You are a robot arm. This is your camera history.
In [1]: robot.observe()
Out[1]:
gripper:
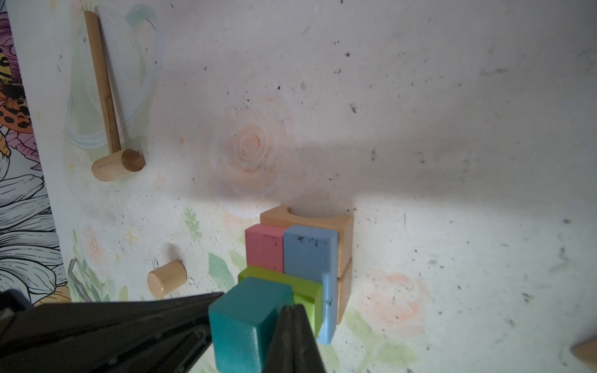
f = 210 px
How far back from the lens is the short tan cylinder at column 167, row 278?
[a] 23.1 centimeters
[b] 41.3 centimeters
[a] 23.1 centimeters
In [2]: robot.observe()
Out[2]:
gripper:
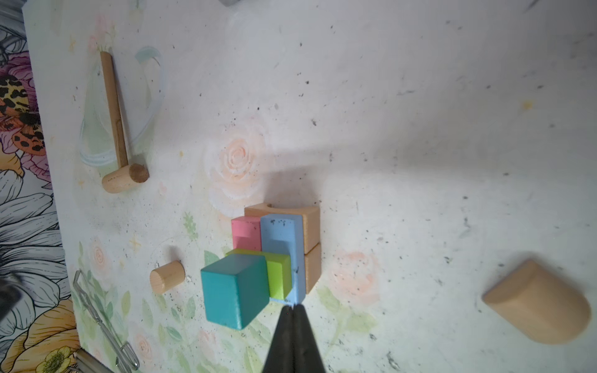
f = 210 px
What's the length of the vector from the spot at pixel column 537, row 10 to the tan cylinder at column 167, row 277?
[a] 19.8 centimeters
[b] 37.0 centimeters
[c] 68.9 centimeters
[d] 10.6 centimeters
[b] 37.0 centimeters
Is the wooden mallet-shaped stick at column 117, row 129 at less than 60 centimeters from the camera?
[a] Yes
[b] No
[a] Yes
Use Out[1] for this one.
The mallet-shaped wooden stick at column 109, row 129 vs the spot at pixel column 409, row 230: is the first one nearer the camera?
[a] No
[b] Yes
[a] No
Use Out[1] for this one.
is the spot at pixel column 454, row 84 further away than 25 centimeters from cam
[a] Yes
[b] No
[b] No
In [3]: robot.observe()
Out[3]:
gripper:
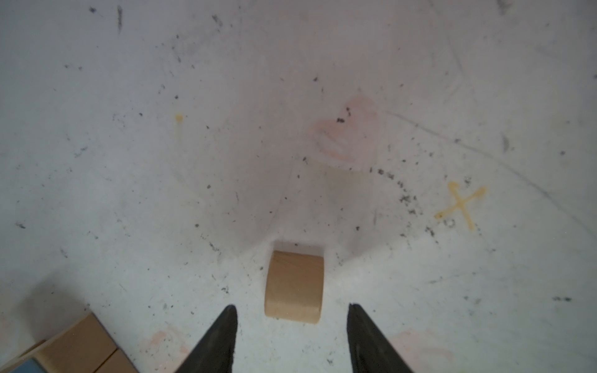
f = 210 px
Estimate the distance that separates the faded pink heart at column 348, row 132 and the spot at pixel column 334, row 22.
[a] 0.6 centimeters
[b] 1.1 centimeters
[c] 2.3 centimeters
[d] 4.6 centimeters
[d] 4.6 centimeters
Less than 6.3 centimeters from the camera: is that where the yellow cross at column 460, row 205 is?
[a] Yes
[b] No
[b] No
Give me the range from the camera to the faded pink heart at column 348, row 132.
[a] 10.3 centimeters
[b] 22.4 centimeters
[a] 10.3 centimeters
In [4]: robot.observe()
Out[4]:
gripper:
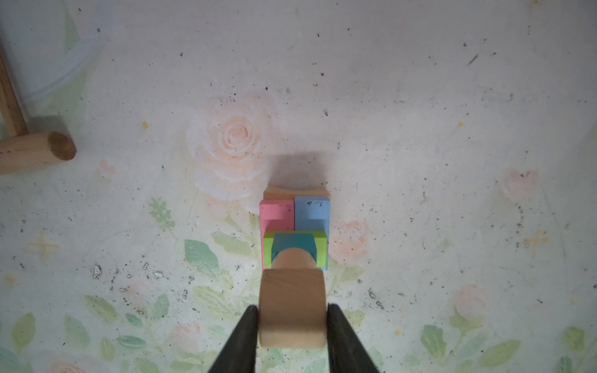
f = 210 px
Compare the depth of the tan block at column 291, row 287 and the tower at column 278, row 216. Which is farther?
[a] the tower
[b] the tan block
[a] the tower
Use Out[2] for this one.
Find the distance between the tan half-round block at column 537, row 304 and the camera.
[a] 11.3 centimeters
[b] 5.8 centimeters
[a] 11.3 centimeters
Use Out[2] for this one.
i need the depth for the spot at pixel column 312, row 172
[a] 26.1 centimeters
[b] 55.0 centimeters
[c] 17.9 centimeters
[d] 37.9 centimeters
[c] 17.9 centimeters
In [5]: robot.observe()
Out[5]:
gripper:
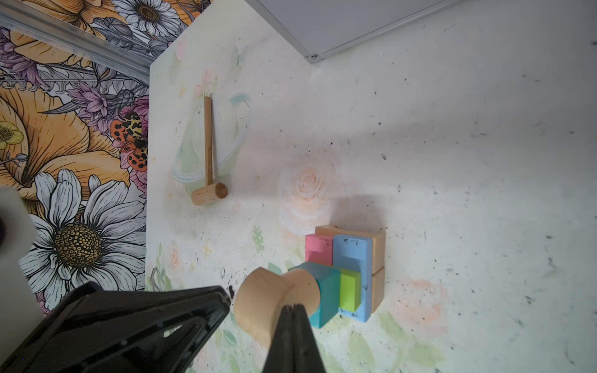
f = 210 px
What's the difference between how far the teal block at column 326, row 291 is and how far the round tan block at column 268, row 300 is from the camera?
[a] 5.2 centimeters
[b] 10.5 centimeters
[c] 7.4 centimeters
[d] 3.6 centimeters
[d] 3.6 centimeters
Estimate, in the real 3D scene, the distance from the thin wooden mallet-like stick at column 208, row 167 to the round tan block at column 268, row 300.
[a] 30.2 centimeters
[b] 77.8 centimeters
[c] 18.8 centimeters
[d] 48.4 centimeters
[a] 30.2 centimeters
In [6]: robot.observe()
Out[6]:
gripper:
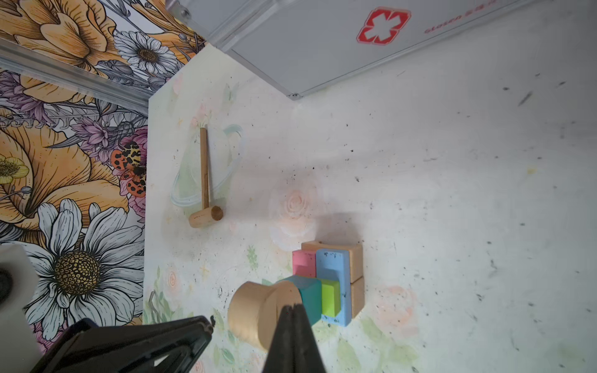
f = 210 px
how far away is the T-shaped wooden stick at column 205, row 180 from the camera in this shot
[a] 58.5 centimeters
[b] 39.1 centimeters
[b] 39.1 centimeters
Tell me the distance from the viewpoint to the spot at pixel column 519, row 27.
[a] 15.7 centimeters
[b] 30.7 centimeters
[a] 15.7 centimeters
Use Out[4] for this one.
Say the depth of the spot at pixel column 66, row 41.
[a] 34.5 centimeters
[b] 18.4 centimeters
[b] 18.4 centimeters
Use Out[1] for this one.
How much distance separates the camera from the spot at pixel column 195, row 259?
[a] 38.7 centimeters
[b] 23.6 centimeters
[b] 23.6 centimeters
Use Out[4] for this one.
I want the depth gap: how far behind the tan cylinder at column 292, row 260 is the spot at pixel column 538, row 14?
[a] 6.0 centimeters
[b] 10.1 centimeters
[a] 6.0 centimeters
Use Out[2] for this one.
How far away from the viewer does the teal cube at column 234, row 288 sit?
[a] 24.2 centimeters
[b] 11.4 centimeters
[b] 11.4 centimeters
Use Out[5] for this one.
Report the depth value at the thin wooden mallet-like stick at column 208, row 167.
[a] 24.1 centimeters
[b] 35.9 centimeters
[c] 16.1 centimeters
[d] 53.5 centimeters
[b] 35.9 centimeters
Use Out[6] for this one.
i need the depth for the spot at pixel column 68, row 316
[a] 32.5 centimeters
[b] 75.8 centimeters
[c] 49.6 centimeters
[c] 49.6 centimeters
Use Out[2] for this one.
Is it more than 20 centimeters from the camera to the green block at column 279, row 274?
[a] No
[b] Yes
[a] No
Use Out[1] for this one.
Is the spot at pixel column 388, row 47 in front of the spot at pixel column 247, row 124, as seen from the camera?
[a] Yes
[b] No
[a] Yes
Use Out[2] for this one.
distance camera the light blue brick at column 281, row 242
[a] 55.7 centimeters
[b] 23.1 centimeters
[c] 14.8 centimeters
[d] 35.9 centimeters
[c] 14.8 centimeters
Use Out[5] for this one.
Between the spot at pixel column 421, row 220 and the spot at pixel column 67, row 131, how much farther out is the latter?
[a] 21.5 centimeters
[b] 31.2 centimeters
[b] 31.2 centimeters
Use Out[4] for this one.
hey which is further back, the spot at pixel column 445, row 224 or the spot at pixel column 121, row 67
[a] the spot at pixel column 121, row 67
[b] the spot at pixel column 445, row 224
[b] the spot at pixel column 445, row 224
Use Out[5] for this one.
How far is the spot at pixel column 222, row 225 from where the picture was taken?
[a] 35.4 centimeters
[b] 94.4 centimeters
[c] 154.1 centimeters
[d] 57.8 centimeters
[a] 35.4 centimeters
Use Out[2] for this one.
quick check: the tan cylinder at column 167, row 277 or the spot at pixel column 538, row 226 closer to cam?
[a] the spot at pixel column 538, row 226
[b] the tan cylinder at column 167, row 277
[a] the spot at pixel column 538, row 226
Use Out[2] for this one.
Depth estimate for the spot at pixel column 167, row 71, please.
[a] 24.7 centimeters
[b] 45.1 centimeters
[a] 24.7 centimeters
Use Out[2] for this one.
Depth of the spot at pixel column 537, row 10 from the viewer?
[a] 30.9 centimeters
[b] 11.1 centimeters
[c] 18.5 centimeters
[b] 11.1 centimeters
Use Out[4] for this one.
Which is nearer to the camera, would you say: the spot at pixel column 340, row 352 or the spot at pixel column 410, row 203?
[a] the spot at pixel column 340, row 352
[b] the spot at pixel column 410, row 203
[a] the spot at pixel column 340, row 352
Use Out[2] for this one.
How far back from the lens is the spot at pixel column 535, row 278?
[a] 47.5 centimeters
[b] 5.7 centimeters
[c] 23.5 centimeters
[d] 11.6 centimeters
[d] 11.6 centimeters
